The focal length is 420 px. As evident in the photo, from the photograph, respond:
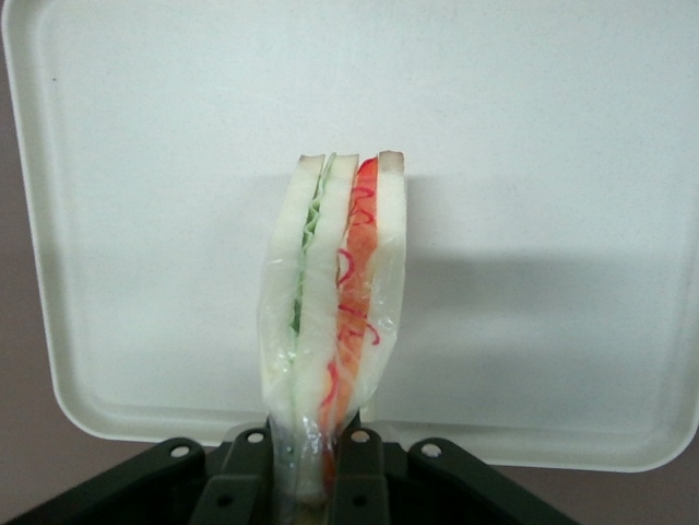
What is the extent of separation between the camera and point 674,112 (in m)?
0.21

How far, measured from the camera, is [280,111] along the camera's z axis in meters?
0.23

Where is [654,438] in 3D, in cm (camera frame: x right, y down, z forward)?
(17.6, 9.9, 24.5)

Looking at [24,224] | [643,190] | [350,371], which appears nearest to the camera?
[350,371]

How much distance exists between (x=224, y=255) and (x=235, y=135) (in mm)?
68

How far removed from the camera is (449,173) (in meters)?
0.23

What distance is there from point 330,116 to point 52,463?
29.5 centimetres

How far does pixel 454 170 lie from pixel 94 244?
0.21 meters

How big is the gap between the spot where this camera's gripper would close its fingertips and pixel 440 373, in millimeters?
107

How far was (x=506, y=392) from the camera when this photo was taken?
0.25 m

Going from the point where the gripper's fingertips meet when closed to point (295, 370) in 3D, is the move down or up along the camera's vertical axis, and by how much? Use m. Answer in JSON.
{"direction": "up", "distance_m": 0.022}

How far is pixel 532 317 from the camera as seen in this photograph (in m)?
0.24

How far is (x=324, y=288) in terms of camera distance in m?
0.14

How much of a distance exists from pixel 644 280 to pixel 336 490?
21.7 centimetres

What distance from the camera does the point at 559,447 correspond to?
25.0cm

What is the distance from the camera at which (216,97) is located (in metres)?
0.23

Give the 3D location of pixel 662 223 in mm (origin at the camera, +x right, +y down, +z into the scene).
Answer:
(163, -23, 222)

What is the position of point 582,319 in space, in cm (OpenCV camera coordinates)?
(12.8, 2.9, 23.5)

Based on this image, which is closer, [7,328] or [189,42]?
[189,42]

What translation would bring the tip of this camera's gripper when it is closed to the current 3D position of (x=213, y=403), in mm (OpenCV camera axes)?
(-75, 32, 102)

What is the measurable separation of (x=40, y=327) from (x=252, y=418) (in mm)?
147

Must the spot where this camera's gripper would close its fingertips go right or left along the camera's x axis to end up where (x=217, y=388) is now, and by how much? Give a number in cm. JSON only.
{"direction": "left", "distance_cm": 7.2}

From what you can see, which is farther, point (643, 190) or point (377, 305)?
point (643, 190)

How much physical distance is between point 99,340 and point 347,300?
20.5cm

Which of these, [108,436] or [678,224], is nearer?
[678,224]

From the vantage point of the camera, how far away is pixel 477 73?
214 mm

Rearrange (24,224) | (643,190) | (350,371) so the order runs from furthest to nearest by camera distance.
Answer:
(24,224) > (643,190) > (350,371)
